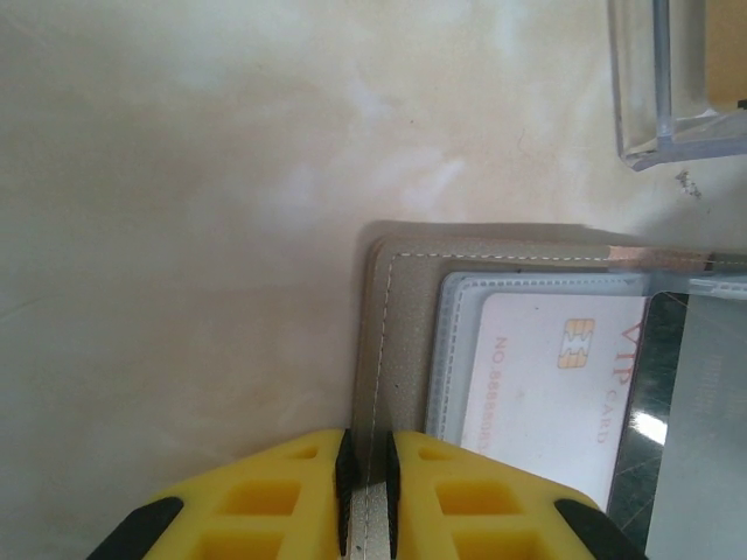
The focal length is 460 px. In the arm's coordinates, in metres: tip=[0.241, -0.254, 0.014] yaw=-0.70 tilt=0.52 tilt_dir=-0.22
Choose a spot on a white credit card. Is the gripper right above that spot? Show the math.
White credit card: pixel (543, 385)
Going straight down, the gripper lands at: (369, 451)
Gap right in the picture ~ 0.038 m
Gap up in the picture ~ 0.010 m
Picture right, in the arm's axes = (cos(yaw), sin(yaw)) = (cos(-0.70), sin(-0.70)) = (0.765, -0.644)
Picture up, in the arm's axes = (-sin(yaw), cos(yaw)) = (0.644, 0.765)
Move = gap right * picture right + gap up * picture up = 0.038 * (0.765, -0.644) + 0.010 * (0.644, 0.765) = (0.036, -0.017) m
Goal = tip + move = (0.241, -0.254) + (0.036, -0.017) = (0.277, -0.271) m
Length of the move = sqrt(0.036**2 + (-0.017)**2) = 0.040 m
Lined up (within 0.02 m)? 0.040 >= 0.02, so no
